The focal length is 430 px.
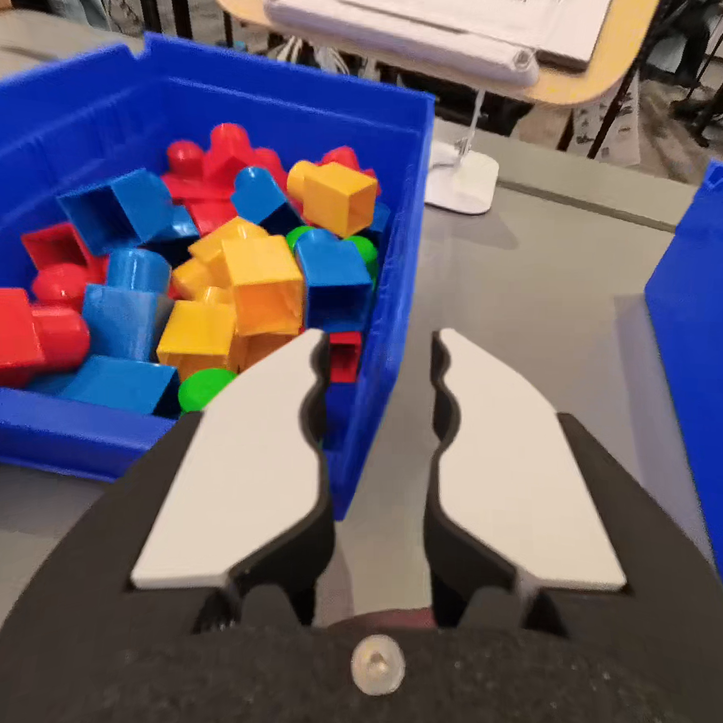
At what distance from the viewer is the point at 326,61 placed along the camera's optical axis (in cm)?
39.5

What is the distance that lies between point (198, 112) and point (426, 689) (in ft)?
1.29

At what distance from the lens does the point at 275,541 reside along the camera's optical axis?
0.220ft

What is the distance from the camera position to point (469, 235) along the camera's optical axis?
387mm

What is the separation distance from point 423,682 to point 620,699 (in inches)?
0.84

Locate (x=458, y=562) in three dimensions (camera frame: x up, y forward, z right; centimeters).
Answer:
(-3.3, 6.9, 1.6)

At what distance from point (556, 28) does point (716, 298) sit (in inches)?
8.71

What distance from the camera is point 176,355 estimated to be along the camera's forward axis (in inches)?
8.01

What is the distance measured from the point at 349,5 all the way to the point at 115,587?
40.1 cm

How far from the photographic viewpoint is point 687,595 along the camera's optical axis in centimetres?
5.7

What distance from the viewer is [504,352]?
283mm

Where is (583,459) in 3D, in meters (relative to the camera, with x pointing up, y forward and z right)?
(-0.019, 0.079, 0.043)

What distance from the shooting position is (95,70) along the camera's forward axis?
0.28 metres

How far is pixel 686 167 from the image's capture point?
2880mm

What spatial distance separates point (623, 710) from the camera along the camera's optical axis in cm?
4.4

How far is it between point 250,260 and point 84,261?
110 mm

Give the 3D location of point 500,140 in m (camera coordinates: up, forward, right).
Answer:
(0.300, 0.580, 0.192)

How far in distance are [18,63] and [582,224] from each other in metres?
0.66
